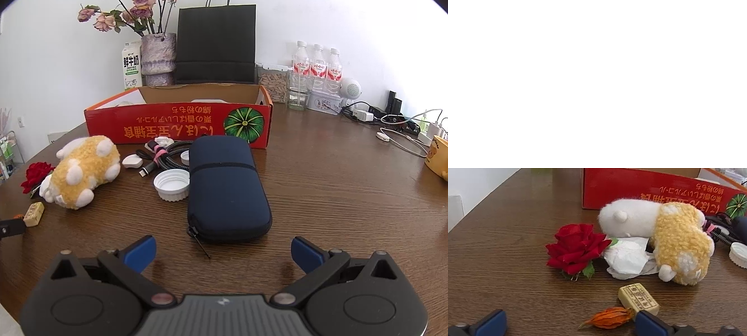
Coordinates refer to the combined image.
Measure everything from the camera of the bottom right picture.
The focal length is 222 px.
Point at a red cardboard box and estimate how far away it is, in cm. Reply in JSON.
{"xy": [633, 190], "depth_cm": 31.9}
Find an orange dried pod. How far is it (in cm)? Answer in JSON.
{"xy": [609, 318], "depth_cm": 15.7}
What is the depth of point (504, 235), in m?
0.271
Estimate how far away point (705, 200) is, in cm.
31.8
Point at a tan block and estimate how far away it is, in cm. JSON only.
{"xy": [639, 298], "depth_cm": 17.0}
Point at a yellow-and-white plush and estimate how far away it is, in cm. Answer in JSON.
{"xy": [680, 243], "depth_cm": 18.0}
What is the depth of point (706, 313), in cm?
17.0
